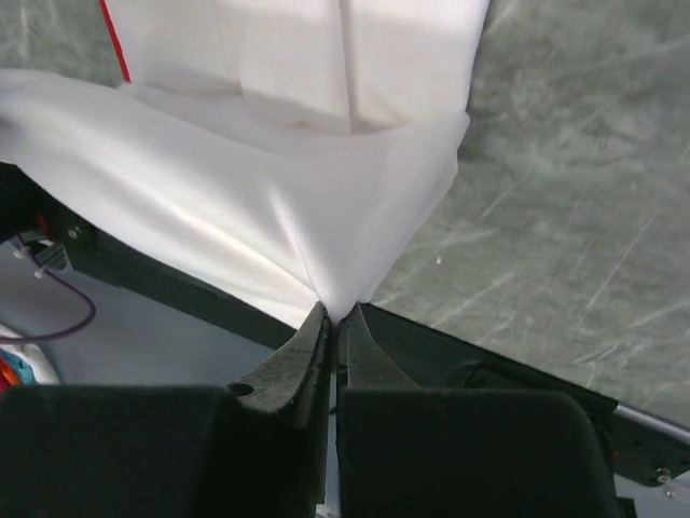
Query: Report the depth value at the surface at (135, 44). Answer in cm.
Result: Its depth is about 30.3 cm.
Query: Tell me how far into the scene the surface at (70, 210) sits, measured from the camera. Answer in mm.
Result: The camera is 435 mm from the surface at (70, 210).
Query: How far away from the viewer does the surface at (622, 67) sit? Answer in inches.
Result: That's 8.6 in.
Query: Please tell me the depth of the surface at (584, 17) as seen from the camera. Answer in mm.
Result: Its depth is about 211 mm.
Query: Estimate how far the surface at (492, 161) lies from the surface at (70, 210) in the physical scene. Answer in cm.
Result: 41.6 cm or so.
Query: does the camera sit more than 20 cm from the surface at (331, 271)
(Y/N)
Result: N
